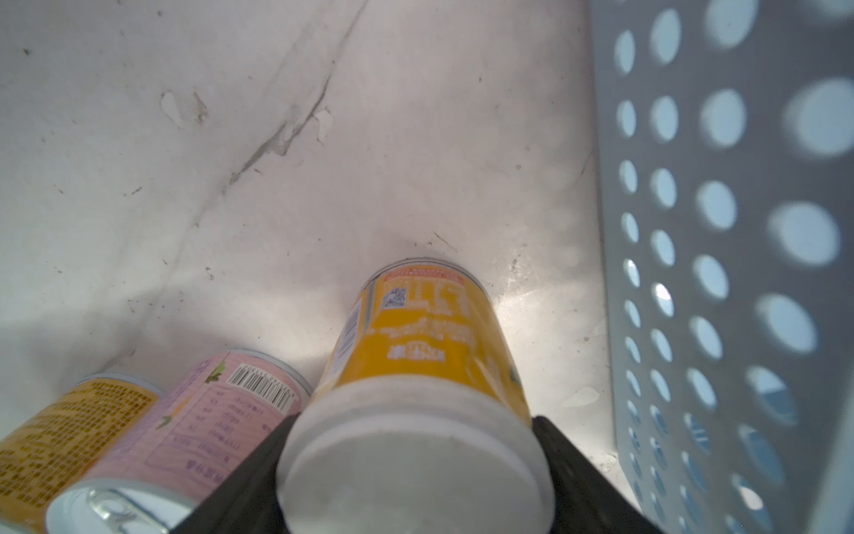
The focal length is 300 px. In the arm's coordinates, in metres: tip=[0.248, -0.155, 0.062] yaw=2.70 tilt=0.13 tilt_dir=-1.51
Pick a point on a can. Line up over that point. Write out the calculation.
Can: at (413, 451)
Going straight down, the gripper lands at: (426, 340)
Error right in the image ≈ 0.000 m
Error up in the image ≈ 0.028 m, ignoring height (the point only appears below the landing spot because of the viewpoint)
Image right, in the arm's axes = (cos(yaw), sin(yaw)) = (cos(2.70), sin(2.70)) = (-0.904, 0.427)
Image up, in the arm's axes = (-sin(yaw), cos(yaw)) = (-0.427, -0.904)
Move = error right · image right + error up · image up = 0.000 · (-0.904, 0.427) + 0.028 · (-0.427, -0.904) = (-0.012, -0.025) m
Target = tip + move = (0.248, -0.155) + (-0.012, -0.025) = (0.236, -0.180) m
Length of the move = √((-0.012)² + (-0.025)²) = 0.028 m
Already lined up (within 0.02 m)? 0.028 ≥ 0.02, so no
